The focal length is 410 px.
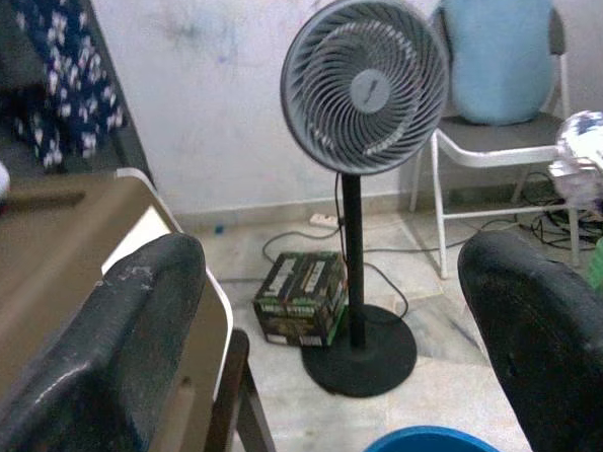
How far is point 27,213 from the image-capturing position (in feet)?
1.201

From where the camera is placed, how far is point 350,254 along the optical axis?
35.71 inches

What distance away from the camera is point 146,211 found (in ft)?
1.222

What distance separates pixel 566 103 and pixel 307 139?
1.027 meters

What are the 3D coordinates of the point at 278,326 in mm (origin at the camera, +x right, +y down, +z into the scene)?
(-61, 260, 1058)

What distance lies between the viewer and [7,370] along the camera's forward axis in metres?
0.218

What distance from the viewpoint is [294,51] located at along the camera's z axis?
0.597 metres

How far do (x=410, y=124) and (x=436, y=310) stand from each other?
0.649 metres

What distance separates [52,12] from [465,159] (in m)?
1.060

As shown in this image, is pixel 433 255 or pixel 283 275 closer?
pixel 283 275

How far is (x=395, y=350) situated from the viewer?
102.1cm

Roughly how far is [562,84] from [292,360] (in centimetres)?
114.7

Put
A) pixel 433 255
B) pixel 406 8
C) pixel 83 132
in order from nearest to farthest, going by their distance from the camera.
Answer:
pixel 406 8
pixel 83 132
pixel 433 255

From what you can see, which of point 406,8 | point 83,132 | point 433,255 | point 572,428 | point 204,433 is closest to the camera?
point 572,428

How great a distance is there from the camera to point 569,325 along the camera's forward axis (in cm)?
6.3

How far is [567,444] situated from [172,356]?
7.1 cm

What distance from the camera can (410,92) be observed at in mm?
651

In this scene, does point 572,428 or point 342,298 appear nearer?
point 572,428

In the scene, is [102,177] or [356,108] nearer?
[102,177]

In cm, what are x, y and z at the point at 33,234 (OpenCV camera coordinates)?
(-21.1, 0.7, 32.6)

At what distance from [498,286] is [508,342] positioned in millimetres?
11

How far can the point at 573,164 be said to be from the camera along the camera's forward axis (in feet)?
0.932

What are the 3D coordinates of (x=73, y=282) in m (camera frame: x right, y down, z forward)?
(-0.152, 0.038, 0.275)
